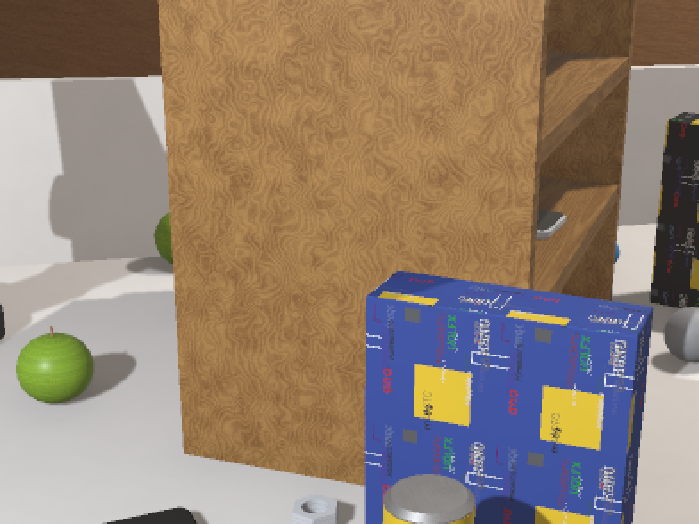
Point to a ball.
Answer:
(692, 334)

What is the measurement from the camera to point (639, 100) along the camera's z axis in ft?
5.31

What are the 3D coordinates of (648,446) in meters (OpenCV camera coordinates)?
(0.262, 0.162, 0.999)

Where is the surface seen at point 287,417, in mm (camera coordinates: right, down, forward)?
(-49, 126, 948)

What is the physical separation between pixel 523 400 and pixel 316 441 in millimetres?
258

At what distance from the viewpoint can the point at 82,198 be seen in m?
1.49

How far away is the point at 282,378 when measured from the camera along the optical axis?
938 millimetres

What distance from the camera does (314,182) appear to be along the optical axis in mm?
875

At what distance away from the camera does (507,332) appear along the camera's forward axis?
72.4 cm

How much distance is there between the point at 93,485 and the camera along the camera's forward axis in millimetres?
948

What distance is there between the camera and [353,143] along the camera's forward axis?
85.4cm

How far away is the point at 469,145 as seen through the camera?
0.82 metres
